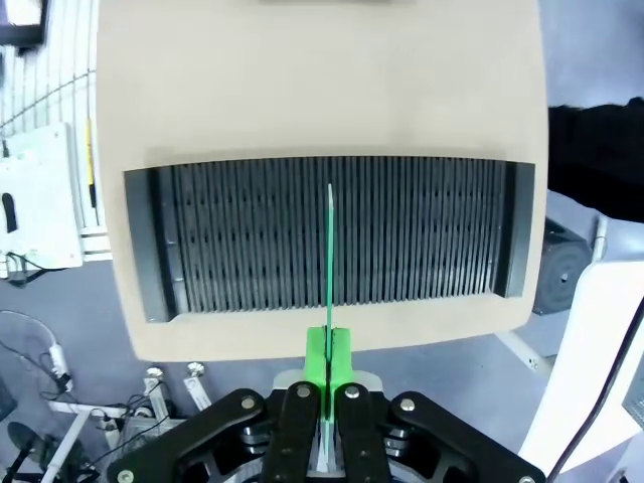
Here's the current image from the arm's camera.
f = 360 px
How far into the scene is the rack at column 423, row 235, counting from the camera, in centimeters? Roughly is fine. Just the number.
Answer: 42
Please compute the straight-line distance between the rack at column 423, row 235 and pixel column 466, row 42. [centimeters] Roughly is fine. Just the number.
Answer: 26
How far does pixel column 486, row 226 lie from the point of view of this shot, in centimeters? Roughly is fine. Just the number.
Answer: 43
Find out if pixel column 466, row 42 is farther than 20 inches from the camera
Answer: no
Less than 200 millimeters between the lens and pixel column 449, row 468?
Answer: yes
